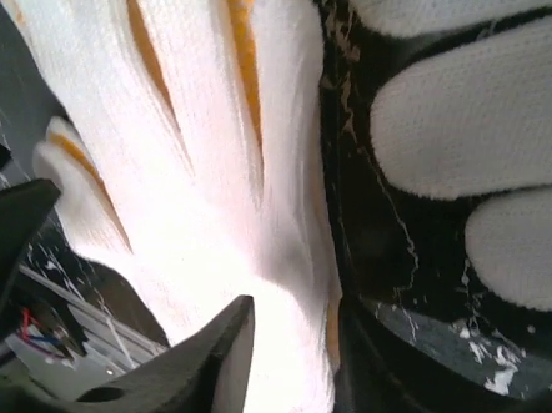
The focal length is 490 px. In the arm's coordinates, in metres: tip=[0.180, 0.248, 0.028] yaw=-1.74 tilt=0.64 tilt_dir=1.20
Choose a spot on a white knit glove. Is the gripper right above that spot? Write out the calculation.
White knit glove: at (194, 112)
Where the gripper would land: (298, 304)
Error right in the image ≈ -0.035 m
Error up in the image ≈ 0.053 m
Image right, in the arm's axes = (cos(yaw), sin(yaw)) = (cos(-1.74), sin(-1.74)) = (-0.168, -0.986)
Image up, in the arm's axes = (-sin(yaw), cos(yaw)) = (0.986, -0.168)
Move = error right × image right + error up × image up = -0.035 × (-0.168, -0.986) + 0.053 × (0.986, -0.168) = (0.058, 0.026) m
Target = tip + move = (0.180, 0.248) + (0.058, 0.026) = (0.238, 0.274) m
Length of the move = √(0.058² + 0.026²) = 0.064 m
Lined up (within 0.02 m)? 0.064 ≥ 0.02, so no
